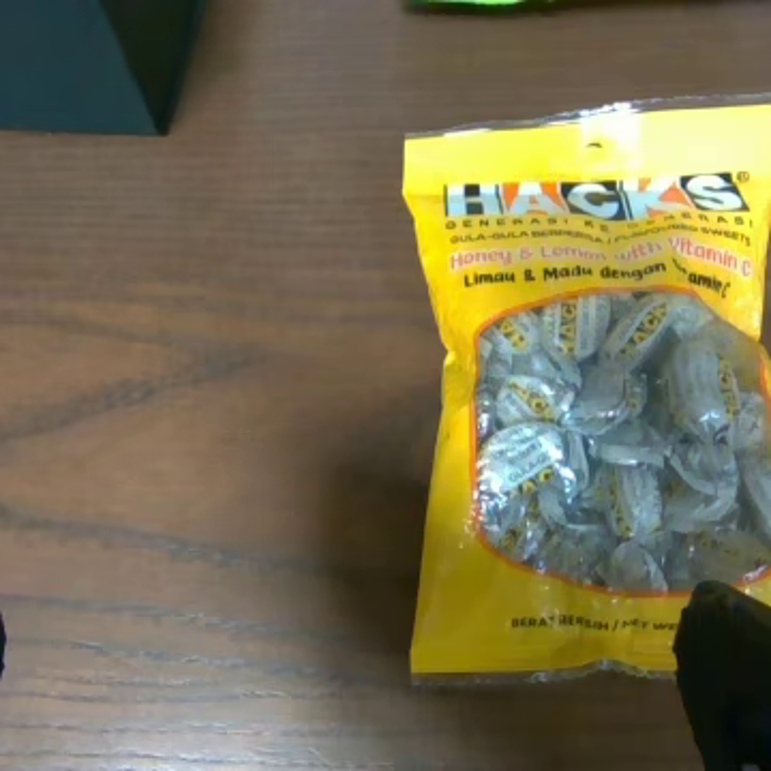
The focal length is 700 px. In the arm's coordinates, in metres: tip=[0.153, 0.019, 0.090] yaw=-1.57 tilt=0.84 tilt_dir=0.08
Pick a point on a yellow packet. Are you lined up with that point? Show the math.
Yellow packet: at (630, 485)
Spot straight below the gripper: (369, 660)
Offset right in the picture ≈ 0.067 m
Offset up in the picture ≈ 0.041 m
Picture right, in the arm's axes = (cos(yaw), sin(yaw)) = (cos(-1.57), sin(-1.57)) = (0.001, -1.000)
Picture up, in the arm's axes = (-sin(yaw), cos(yaw)) = (1.000, 0.001)
Move = offset right × picture right + offset up × picture up = 0.067 × (0.001, -1.000) + 0.041 × (1.000, 0.001) = (0.041, -0.067) m
Target = tip + move = (0.153, 0.019) + (0.041, -0.067) = (0.194, -0.048) m
Length of the move = √(0.041² + (-0.067)²) = 0.079 m
Lined up (within 0.02 m)? 0.079 ≥ 0.02, so no
